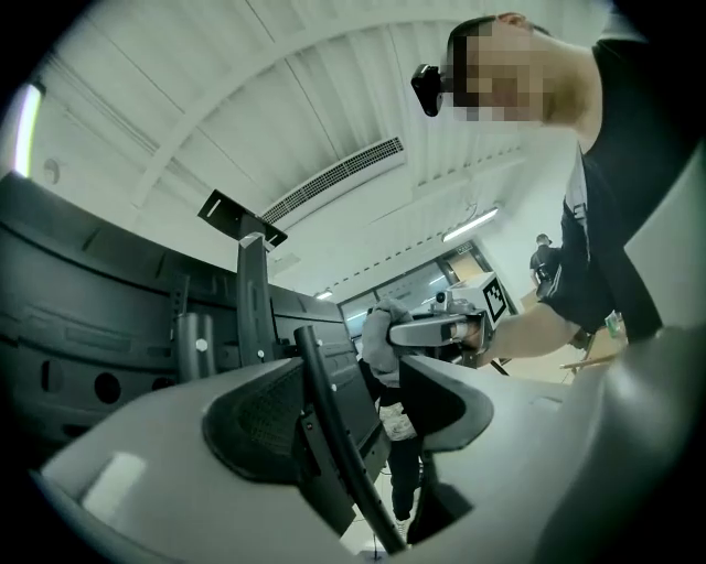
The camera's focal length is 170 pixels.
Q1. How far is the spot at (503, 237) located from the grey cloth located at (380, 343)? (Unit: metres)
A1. About 4.23 m.

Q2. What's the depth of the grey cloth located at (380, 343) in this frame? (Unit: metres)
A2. About 0.18 m.

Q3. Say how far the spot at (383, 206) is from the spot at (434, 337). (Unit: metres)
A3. About 1.70 m.

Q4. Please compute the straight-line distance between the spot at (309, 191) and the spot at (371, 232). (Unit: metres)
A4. About 1.40 m.

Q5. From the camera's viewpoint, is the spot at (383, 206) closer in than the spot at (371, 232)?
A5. Yes.

